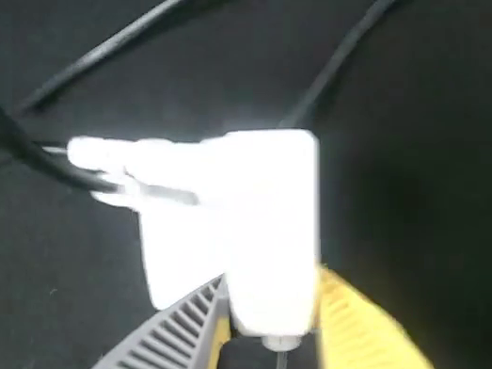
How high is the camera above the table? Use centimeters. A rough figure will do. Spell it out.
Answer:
fifteen centimetres
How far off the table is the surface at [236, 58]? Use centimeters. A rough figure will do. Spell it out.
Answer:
zero centimetres
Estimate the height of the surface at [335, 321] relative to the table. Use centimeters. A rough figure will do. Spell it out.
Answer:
five centimetres
